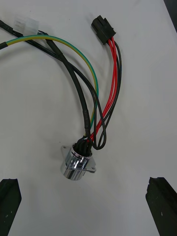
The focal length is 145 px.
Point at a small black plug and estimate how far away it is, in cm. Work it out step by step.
Position in the image: (102, 30)
Edges: (95, 18), (109, 38)
Size in the image = √((109 - 95)² + (38 - 18)²) = 24 px
True size ≈ 2.5 cm
Depth = focal length × true size / size in the image = 145 × 2.5 / 24 = 15.1 cm
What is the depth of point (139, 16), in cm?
16.7
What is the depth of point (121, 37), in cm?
16.3
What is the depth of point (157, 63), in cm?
17.7
